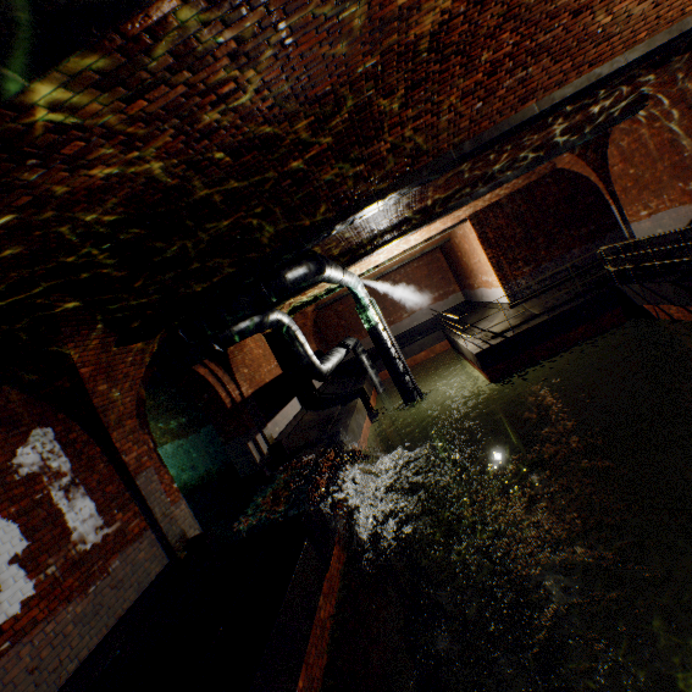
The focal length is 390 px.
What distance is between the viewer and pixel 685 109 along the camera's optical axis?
29.4ft

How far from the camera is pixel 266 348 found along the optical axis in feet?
51.4

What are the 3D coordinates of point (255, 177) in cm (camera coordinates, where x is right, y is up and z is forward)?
(-96, 180, 418)

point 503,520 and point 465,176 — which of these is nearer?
point 465,176

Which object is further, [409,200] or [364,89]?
[409,200]

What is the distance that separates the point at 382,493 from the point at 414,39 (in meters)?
11.9

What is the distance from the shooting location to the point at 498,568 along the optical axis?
10.9 metres

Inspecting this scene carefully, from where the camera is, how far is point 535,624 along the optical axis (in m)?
8.94

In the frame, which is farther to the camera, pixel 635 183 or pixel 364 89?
pixel 635 183

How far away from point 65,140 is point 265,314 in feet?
23.0

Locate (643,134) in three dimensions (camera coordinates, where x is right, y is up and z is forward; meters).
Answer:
(8.99, 6.36, 11.27)

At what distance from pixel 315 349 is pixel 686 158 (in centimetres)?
1670

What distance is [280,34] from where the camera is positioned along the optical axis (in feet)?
7.67

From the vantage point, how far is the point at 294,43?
8.23 ft

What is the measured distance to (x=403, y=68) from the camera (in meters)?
3.53

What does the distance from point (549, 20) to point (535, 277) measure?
39.8ft

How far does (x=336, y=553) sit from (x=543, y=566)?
6.49m

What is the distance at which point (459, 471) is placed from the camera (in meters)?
15.9

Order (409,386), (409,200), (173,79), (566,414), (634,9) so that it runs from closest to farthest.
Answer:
(173,79) < (634,9) < (409,200) < (566,414) < (409,386)

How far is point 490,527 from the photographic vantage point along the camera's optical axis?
1259 centimetres

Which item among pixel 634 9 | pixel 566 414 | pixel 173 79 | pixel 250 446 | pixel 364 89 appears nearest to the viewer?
pixel 173 79

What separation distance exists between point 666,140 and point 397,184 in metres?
10.4

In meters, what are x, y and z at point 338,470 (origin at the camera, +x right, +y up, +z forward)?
(-0.17, -3.18, 10.08)
